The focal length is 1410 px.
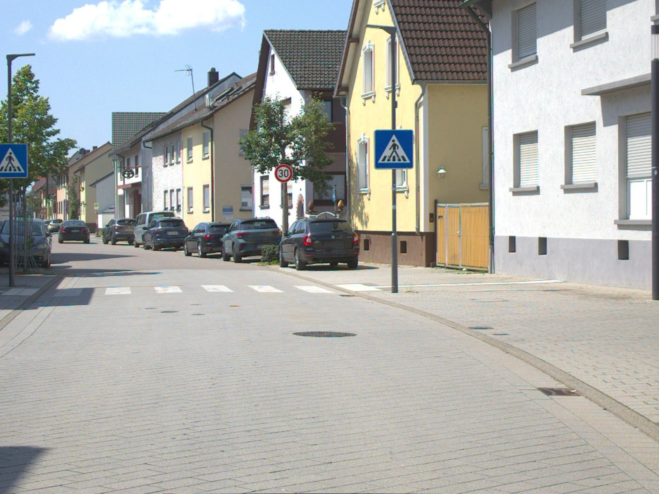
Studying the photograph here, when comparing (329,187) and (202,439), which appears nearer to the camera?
(202,439)

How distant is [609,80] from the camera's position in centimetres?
2793

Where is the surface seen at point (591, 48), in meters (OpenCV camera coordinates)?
(5.33, -4.01, 28.77)

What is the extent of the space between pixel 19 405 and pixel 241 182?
5957cm

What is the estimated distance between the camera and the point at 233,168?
70503 millimetres

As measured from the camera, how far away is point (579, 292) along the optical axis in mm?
25167

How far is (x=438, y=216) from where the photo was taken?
128 feet

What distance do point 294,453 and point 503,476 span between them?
53.4 inches

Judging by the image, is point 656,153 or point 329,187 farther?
point 329,187

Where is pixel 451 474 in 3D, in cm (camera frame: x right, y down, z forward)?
(70, 130, 813)

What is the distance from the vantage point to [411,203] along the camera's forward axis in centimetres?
4139

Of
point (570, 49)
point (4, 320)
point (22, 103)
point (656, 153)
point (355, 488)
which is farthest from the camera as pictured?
point (22, 103)

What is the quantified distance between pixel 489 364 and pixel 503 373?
808mm

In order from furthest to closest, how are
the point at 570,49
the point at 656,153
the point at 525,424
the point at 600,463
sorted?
the point at 570,49 → the point at 656,153 → the point at 525,424 → the point at 600,463

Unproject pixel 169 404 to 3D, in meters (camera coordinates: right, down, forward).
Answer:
(-1.25, 1.23, 11.06)

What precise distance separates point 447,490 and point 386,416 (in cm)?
270

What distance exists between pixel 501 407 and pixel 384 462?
282cm

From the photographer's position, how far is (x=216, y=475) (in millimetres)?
8008

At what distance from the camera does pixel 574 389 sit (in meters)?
12.4

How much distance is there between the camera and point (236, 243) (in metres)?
51.9

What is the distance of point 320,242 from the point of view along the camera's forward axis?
39.3 meters

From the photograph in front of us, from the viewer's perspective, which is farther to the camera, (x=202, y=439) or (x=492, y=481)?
(x=202, y=439)

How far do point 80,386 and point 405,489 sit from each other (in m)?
5.37
